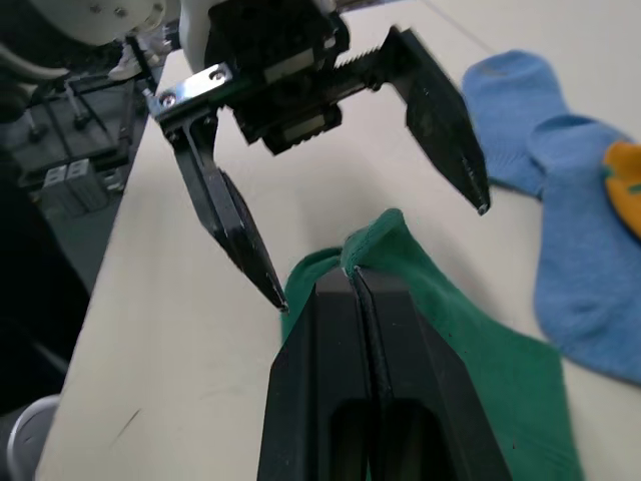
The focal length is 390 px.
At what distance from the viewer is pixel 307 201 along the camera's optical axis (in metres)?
0.290

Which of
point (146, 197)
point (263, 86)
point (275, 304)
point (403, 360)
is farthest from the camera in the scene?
point (146, 197)

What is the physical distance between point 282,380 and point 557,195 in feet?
0.770

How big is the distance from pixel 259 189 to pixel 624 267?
239 millimetres

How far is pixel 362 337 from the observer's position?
0.215 ft

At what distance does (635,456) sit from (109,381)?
0.808ft

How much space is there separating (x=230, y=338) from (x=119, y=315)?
81 mm

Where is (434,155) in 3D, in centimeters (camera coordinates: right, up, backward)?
(4.5, 3.3, -15.3)

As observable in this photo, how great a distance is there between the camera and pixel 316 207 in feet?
0.927

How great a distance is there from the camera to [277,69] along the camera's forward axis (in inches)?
5.69

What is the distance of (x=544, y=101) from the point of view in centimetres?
31.5

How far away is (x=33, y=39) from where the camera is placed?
210 mm

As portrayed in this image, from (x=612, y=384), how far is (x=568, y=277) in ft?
0.183

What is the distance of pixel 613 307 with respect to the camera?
0.188 m

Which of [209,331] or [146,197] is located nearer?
[209,331]

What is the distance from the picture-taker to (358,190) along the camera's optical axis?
0.944 feet

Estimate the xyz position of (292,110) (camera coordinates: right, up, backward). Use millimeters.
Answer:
(-11, 55, -166)

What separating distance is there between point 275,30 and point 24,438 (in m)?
0.276

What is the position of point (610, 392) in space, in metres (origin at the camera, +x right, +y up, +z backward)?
(0.127, -0.066, -0.168)

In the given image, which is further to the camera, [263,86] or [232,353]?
[232,353]

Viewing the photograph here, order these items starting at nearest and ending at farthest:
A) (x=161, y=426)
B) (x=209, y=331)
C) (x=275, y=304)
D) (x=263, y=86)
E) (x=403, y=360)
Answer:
1. (x=403, y=360)
2. (x=275, y=304)
3. (x=263, y=86)
4. (x=161, y=426)
5. (x=209, y=331)

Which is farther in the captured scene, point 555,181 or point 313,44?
point 555,181

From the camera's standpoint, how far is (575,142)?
263 millimetres
